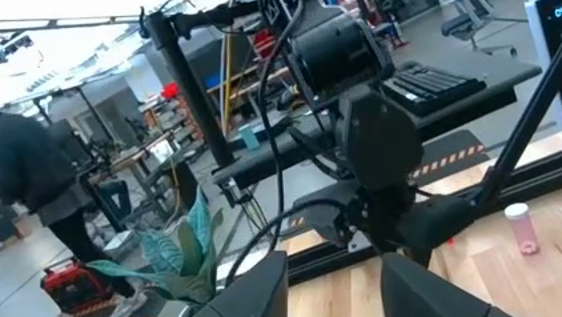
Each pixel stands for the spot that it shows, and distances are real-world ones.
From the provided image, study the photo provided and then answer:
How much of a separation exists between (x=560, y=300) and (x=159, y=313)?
280.6 centimetres

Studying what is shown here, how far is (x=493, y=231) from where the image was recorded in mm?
581

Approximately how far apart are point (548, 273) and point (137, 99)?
494.5 centimetres

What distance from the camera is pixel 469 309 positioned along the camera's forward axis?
0.231ft

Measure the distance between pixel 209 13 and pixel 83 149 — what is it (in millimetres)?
3543

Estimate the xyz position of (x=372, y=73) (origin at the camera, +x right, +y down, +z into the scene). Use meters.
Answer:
(0.083, -0.076, 0.395)

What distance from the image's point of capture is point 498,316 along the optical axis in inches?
2.66

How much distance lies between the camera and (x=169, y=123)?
4.81 meters

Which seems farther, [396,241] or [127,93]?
[127,93]

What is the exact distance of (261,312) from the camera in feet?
0.23

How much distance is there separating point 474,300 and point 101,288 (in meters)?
3.85

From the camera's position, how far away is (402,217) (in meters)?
0.41

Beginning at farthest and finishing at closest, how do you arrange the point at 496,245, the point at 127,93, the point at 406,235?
the point at 127,93
the point at 496,245
the point at 406,235

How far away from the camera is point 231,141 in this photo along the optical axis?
1141 mm

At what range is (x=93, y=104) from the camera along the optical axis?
482.1 cm

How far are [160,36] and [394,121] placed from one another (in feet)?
2.67

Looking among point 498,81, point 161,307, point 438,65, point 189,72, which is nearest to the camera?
point 498,81

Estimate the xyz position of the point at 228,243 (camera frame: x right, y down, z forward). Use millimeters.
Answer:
(-390, 632, 3189)

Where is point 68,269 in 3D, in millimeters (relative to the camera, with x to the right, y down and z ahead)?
(-1711, 898, 3457)

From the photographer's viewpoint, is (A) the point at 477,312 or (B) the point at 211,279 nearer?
(A) the point at 477,312

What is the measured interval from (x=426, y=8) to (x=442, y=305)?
17.538 ft

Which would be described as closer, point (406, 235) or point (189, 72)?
point (406, 235)

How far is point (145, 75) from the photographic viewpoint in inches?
196.08
